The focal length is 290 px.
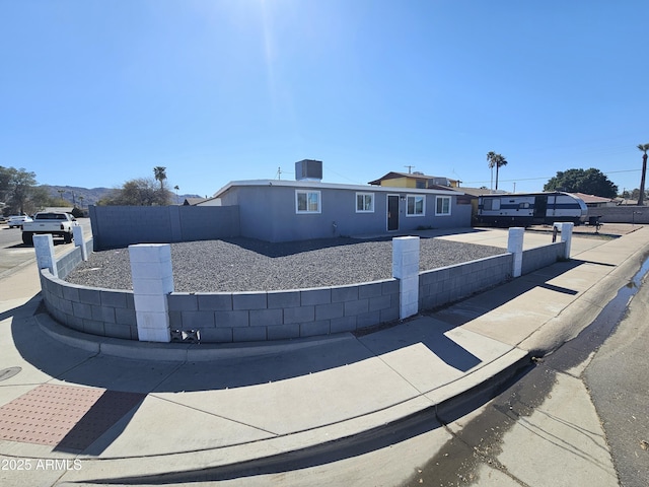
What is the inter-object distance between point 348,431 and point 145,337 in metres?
2.84

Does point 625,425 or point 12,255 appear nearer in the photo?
point 625,425

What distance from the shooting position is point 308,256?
28.0ft

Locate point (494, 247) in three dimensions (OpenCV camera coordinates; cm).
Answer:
(635, 13, 1085)

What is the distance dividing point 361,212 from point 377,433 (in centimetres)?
1229

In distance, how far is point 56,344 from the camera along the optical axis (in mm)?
3914

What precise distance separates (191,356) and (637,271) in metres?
12.3

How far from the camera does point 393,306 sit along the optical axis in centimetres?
453

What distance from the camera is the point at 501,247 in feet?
35.9

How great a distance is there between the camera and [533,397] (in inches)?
117

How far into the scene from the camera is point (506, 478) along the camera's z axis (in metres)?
2.06

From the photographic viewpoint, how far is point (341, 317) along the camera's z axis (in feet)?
13.5

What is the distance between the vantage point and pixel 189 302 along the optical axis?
368 cm

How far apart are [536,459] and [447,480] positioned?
0.77 m

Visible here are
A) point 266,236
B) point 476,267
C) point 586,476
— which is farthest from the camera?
point 266,236

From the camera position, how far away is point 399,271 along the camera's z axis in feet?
14.7

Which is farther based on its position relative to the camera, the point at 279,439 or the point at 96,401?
the point at 96,401

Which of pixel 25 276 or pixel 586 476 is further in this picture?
pixel 25 276

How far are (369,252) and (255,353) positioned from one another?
6.13m

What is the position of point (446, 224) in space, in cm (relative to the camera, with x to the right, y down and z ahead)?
(815, -125, 1938)

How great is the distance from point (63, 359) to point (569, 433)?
5388mm

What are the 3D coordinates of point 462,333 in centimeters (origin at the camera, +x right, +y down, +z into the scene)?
(201, 130, 422)

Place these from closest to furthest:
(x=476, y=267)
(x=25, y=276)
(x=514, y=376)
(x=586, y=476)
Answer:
1. (x=586, y=476)
2. (x=514, y=376)
3. (x=476, y=267)
4. (x=25, y=276)
